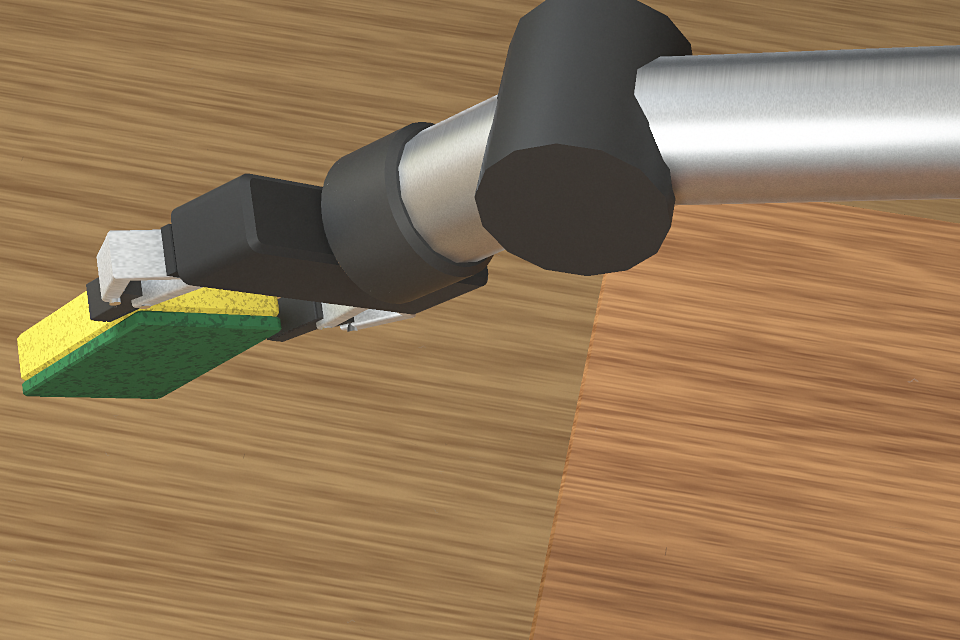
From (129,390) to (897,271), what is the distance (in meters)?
0.41

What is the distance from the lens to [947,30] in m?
2.43

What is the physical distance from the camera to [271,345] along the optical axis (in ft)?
7.10

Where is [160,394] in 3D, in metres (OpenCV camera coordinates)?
(-0.142, 0.033, 1.068)

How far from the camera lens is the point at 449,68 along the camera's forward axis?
93.73 inches

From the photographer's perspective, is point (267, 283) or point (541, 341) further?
point (541, 341)

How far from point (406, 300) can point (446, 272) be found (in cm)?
3.2

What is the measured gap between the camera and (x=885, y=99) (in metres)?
0.81

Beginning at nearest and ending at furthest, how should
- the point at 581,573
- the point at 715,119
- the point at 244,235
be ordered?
the point at 715,119 → the point at 244,235 → the point at 581,573

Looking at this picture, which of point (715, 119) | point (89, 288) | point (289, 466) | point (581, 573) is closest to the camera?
point (715, 119)

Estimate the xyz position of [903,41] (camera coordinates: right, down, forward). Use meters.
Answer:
(0.428, -0.281, 2.420)

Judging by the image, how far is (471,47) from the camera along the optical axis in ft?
7.87

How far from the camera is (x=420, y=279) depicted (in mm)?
900

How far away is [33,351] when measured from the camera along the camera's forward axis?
3.368 feet

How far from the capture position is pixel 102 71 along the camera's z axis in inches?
93.17

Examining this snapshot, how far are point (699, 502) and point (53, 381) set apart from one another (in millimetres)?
311

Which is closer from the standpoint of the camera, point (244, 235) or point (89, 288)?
point (244, 235)

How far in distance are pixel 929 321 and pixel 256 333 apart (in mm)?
377

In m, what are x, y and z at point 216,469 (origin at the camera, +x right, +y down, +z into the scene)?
(-0.229, 0.130, 2.078)

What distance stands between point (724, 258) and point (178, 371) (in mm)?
320

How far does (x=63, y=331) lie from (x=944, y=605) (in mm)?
418

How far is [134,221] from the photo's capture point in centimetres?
224.9

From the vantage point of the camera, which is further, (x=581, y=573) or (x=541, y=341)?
(x=541, y=341)
